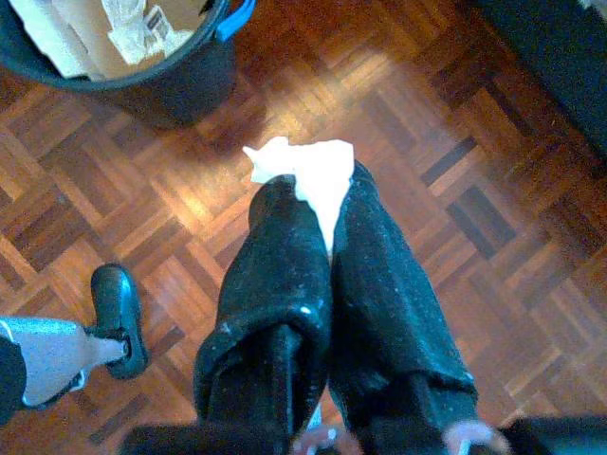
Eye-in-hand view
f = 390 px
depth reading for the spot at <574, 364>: 704 millimetres
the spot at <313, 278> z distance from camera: 56 millimetres
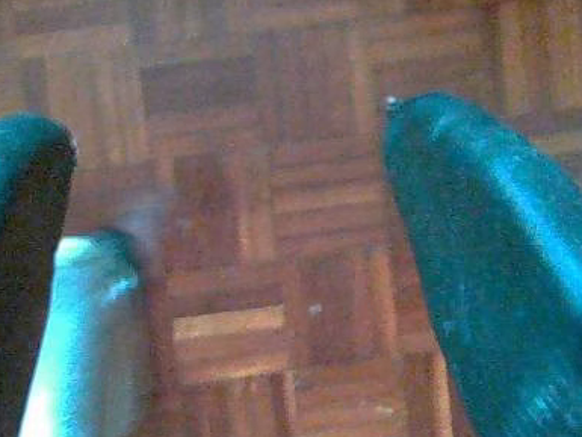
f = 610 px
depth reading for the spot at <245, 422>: 707 millimetres
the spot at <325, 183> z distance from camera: 702 millimetres
